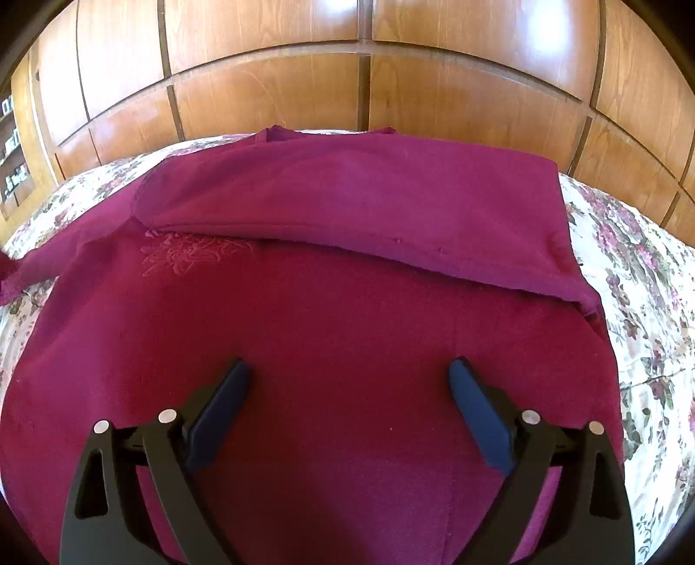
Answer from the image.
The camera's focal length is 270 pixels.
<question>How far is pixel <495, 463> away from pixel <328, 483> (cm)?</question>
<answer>5.6 cm</answer>
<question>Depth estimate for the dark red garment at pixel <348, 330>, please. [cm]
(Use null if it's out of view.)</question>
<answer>11.6 cm</answer>
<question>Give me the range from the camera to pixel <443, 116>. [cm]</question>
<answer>33.2 cm</answer>
